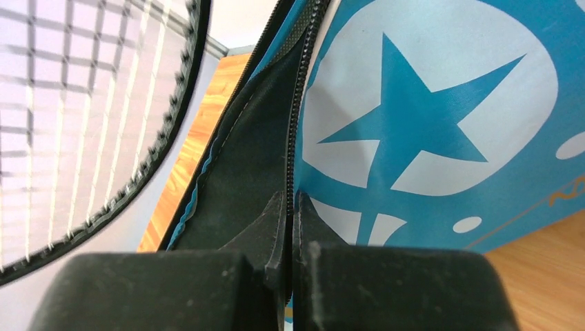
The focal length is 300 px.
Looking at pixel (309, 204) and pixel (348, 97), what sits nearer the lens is pixel (309, 204).
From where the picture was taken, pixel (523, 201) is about 20 cm away.
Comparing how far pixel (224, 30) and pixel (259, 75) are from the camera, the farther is pixel (224, 30).
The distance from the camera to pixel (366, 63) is 14 cm.
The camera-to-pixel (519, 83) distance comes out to 15 cm.
